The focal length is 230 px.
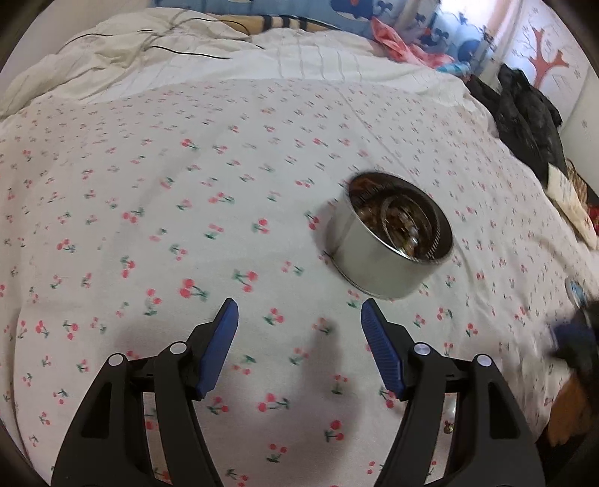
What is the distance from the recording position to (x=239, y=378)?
4.70 inches

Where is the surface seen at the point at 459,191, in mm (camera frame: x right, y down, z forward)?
(222, -73, 256)

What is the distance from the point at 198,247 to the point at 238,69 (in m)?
0.437

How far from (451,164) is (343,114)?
0.626 ft

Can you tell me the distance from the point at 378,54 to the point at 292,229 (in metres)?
0.944

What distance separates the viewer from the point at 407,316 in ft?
0.528

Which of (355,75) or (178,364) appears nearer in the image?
(178,364)

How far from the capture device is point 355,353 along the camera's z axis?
0.138m

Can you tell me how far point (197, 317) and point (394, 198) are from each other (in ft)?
0.568

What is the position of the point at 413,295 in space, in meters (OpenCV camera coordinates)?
(0.098, 0.044, 0.174)

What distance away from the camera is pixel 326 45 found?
563 millimetres

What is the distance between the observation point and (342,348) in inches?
5.48

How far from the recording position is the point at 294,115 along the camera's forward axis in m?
0.290

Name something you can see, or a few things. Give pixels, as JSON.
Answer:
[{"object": "tin", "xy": [389, 240]}]

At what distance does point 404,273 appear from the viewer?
5.57 inches

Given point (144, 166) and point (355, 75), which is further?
point (355, 75)

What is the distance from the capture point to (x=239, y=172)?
204mm

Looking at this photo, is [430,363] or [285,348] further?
[285,348]
